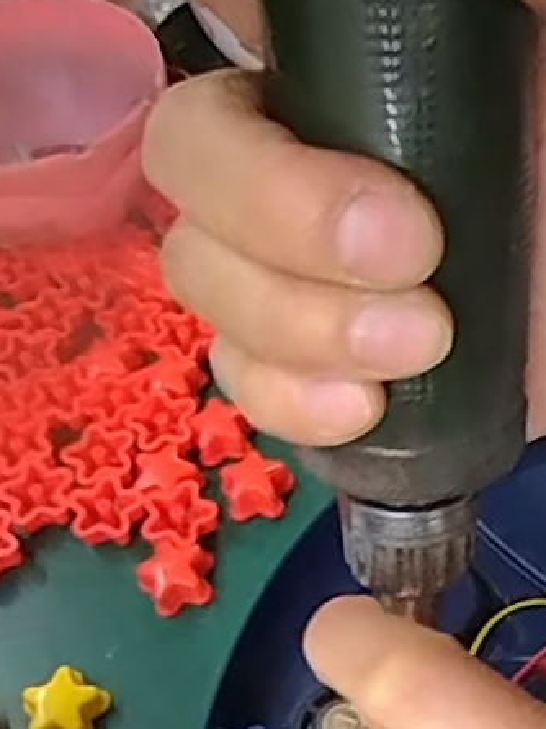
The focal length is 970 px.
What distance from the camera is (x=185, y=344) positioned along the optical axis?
39.7cm

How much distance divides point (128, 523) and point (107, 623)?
0.035m

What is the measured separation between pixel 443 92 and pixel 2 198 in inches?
11.35

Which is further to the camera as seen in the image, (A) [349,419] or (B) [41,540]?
(B) [41,540]

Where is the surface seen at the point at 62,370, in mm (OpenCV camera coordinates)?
(-80, 4, 391)

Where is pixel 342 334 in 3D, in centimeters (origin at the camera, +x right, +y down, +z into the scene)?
(1.0, -0.4, 14.1)

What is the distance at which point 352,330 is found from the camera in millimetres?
141

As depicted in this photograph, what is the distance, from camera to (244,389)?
0.517ft

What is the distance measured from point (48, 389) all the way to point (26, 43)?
177 mm

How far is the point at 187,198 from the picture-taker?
0.489 ft

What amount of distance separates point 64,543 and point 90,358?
7.7cm

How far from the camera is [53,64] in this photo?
18.96 inches

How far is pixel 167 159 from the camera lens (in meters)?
0.151

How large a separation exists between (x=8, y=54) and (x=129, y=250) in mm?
120

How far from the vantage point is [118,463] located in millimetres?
363

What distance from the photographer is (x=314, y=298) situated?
0.460ft

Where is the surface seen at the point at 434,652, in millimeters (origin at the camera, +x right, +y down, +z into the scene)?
(25, 46, 148)

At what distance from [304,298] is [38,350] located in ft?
0.916

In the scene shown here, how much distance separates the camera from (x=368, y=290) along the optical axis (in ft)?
0.457
